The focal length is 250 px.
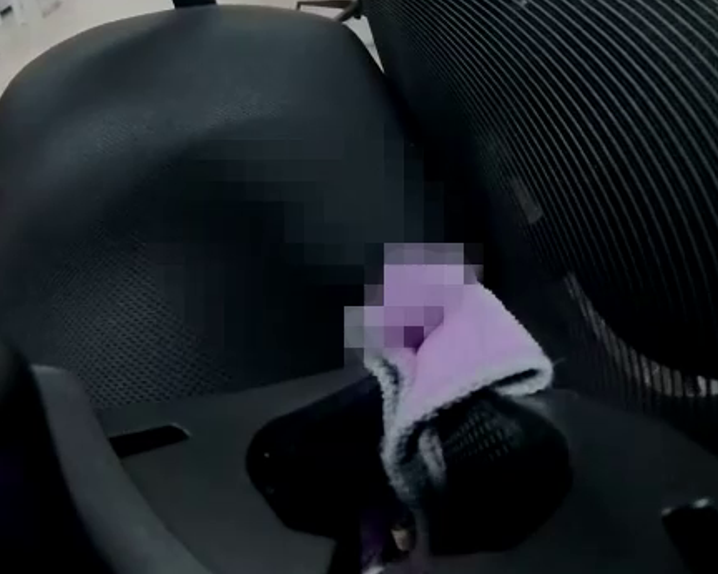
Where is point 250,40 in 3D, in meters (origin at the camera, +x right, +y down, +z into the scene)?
(-0.114, -0.209, 0.162)

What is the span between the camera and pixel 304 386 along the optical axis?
82 millimetres

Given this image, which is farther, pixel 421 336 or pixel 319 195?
pixel 319 195

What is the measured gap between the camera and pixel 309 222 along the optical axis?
0.147 meters

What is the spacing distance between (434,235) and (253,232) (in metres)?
0.115

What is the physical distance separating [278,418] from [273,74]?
0.229 meters

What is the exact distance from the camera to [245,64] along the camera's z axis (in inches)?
6.20

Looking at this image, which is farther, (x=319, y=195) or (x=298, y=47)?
(x=298, y=47)

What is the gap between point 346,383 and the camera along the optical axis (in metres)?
0.084

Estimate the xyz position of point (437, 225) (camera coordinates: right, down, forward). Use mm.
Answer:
(56, -44, 170)

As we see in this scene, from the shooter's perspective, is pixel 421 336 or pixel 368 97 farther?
pixel 368 97

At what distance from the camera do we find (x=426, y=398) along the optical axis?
0.079 m

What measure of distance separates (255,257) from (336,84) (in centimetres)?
16.3

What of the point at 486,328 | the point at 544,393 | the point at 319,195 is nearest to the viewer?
the point at 544,393

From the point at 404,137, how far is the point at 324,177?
3.50 inches

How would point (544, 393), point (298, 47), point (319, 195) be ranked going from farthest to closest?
point (298, 47)
point (319, 195)
point (544, 393)

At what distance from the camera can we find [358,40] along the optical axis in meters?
0.200

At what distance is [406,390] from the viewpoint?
3.49 inches

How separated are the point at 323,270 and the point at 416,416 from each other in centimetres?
9.0

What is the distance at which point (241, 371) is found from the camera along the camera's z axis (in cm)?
12.3

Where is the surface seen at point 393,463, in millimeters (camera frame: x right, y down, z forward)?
(10, 66, 87)

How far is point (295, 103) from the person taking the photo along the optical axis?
16.3cm

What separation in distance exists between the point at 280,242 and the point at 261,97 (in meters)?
0.119
